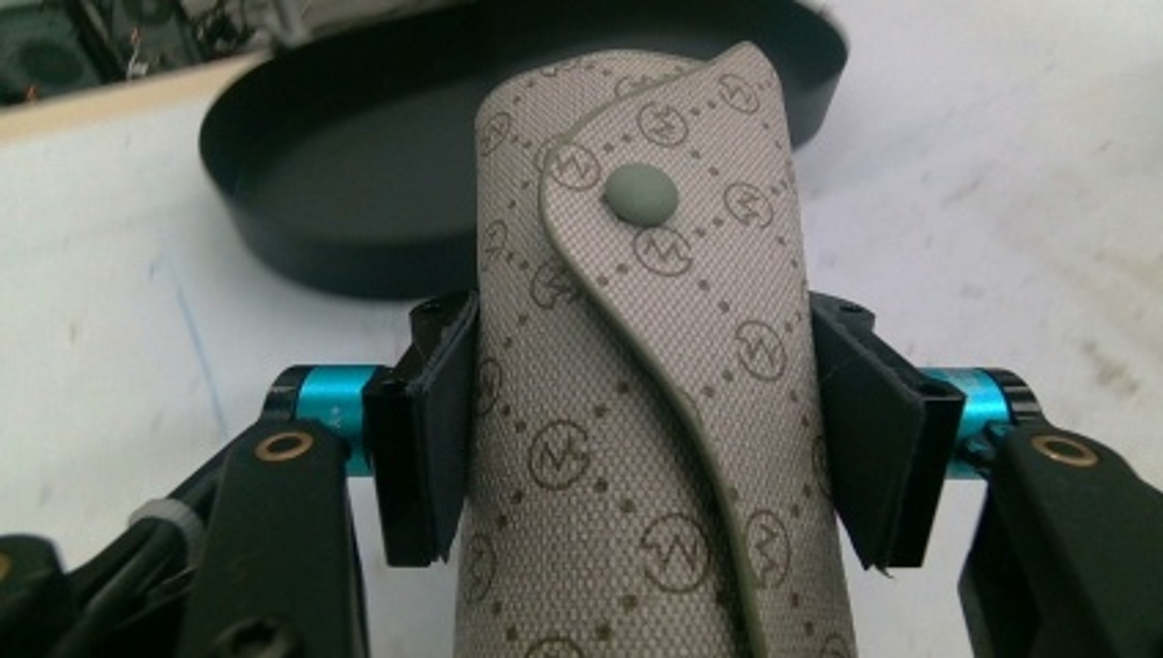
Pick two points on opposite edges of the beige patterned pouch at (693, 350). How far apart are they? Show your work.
Actual span ~ 4.9 cm
Opposite edges: (482, 354), (811, 349)
Span in pixels = sqrt((811 - 482)**2 + (354 - 349)**2) = 329 px
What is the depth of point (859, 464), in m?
0.08
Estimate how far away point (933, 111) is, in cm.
31.1
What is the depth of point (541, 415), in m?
0.08
